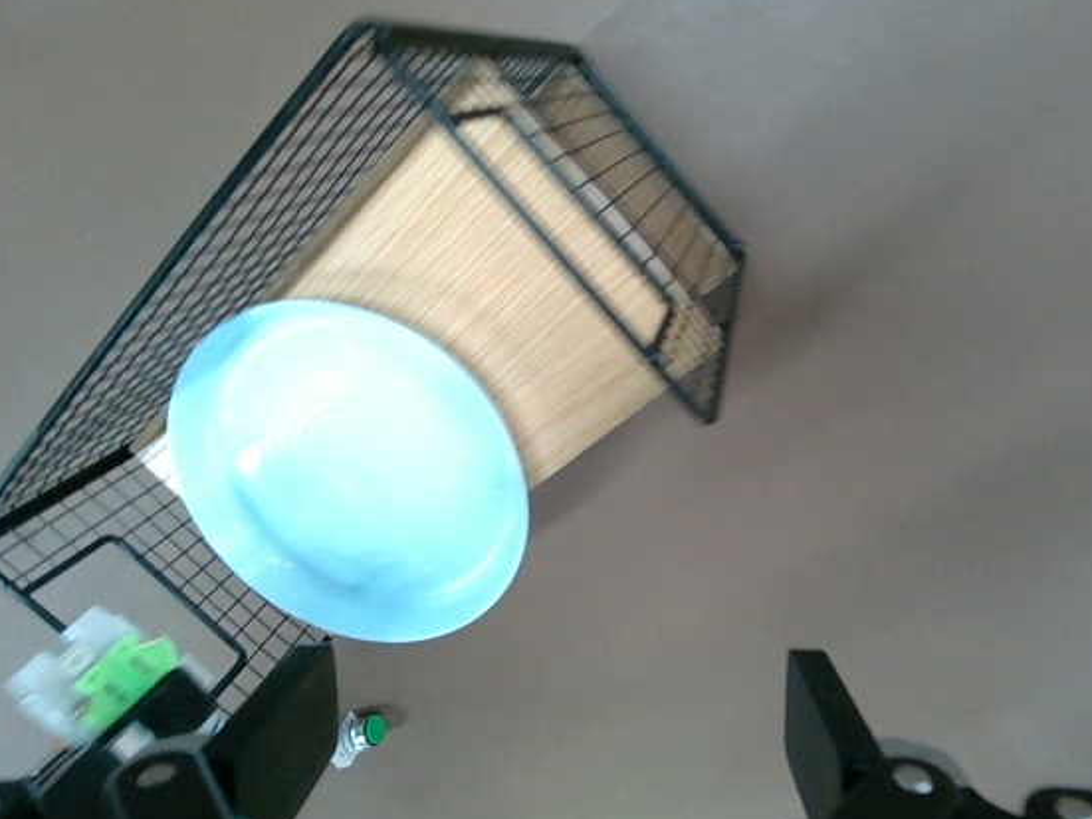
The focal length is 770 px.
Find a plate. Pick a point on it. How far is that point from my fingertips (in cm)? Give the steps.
Where the fingertips would meet: at (568, 669), depth ≈ 16.4 cm
Plate: at (347, 465), depth ≈ 37.6 cm
Forward = object depth - fingertip depth = 37.6 - 16.4 = 21.2 cm
Right of the fingertips ≈ -12.3 cm
Down from the fingertips ≈ -2.3 cm
Total distance = √(forward² + right² + down²) = √(21.2² + (-12.3)² + (-2.3)²) = 24.6 cm
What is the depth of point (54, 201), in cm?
54.0
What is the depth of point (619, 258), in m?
0.32
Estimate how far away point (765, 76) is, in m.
0.42
